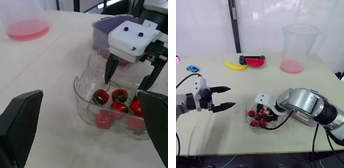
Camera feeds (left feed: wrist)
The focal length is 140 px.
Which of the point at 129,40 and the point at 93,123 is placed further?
the point at 93,123

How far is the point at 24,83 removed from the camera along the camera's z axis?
316 mm

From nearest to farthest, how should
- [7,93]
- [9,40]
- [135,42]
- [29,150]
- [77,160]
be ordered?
[29,150], [135,42], [77,160], [7,93], [9,40]

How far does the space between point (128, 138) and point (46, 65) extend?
0.862 feet

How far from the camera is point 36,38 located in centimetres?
48.6

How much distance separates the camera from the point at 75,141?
218 millimetres

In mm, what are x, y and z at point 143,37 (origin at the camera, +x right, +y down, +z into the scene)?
(68, -54, 159)

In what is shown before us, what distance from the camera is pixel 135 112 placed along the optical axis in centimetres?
24.1

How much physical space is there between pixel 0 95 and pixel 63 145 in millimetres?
182

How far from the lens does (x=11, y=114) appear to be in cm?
6.1

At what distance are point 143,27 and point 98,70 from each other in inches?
7.15

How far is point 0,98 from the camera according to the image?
0.920 feet

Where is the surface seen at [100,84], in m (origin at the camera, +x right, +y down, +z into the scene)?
(0.036, 0.002, 0.309)

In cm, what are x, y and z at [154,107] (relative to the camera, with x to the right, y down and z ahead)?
(4.0, 1.4, 8.0)

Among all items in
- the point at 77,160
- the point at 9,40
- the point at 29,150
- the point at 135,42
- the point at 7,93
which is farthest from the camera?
the point at 9,40

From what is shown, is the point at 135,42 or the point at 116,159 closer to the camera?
the point at 135,42

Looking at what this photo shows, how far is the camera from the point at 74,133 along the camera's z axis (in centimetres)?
22.6

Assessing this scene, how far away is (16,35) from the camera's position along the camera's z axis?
1.515 ft

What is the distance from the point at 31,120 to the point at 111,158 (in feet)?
0.553

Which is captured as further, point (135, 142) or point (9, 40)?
point (9, 40)

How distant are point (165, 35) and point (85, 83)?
0.175 m

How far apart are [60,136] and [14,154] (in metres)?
0.173

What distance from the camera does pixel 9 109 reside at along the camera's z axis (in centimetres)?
6.4
